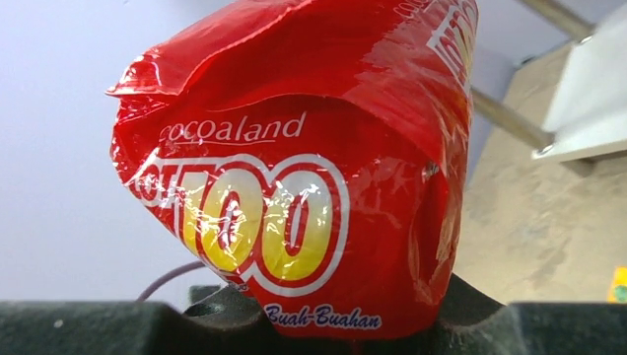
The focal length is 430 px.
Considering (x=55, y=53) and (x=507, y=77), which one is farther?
(x=507, y=77)

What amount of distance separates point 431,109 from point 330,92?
0.018 meters

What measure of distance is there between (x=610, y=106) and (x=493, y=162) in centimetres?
32.7

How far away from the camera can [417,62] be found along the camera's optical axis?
0.087 meters

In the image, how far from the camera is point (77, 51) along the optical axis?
73.3cm

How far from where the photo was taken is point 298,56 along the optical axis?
0.084m

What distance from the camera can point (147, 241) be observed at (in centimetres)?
72.0

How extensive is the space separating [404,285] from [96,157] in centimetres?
74.9

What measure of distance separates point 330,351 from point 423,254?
26 millimetres

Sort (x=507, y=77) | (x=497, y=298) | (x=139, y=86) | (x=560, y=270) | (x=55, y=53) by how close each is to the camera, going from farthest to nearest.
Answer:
1. (x=507, y=77)
2. (x=55, y=53)
3. (x=497, y=298)
4. (x=560, y=270)
5. (x=139, y=86)

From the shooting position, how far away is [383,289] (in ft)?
0.218

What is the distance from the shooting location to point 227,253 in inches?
2.97

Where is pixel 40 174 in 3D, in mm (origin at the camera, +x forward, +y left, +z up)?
(707, 422, 5)

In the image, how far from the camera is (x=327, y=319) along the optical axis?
0.227ft

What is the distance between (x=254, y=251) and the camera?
0.238 feet

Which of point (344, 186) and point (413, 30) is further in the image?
point (413, 30)

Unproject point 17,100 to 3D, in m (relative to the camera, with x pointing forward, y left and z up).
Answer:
(0.712, 0.460, 0.120)

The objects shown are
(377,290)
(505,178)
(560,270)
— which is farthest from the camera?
(505,178)

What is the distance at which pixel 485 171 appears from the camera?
746 millimetres

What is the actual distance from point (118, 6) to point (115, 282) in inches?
17.92

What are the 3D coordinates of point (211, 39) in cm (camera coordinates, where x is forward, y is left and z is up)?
(9.1, 2.1, 2.8)
